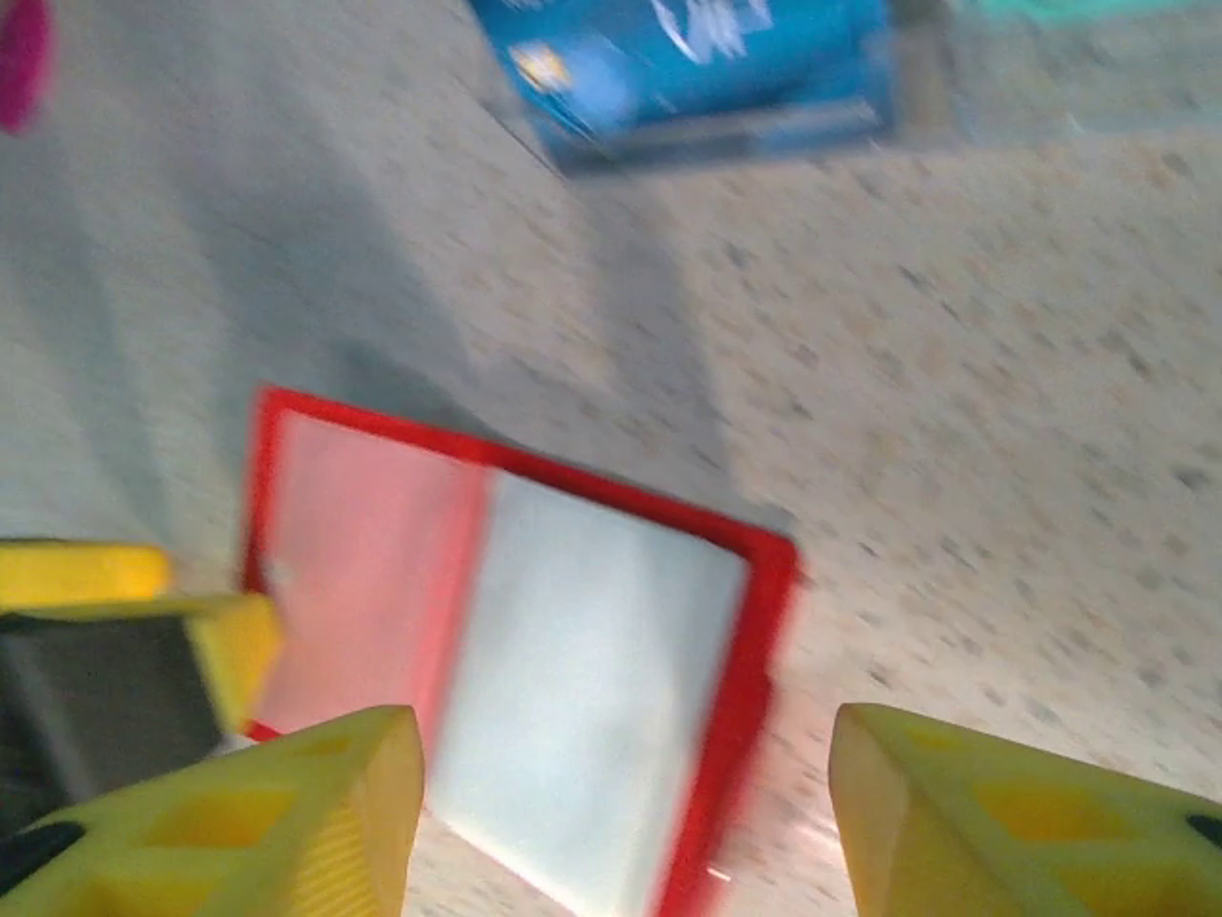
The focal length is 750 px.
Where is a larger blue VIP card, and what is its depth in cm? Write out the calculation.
Location: (604, 71)
Edge pixels: (508, 77), (892, 77)
Span in the image = 892 - 508 = 384 px
True span ≈ 8.5 cm
Distance from the camera = focal length · true span / span in the image = 750 · 8.5 / 384 = 16.6 cm
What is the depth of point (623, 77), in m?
0.16
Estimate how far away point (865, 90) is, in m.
0.15
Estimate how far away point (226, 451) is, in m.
0.28
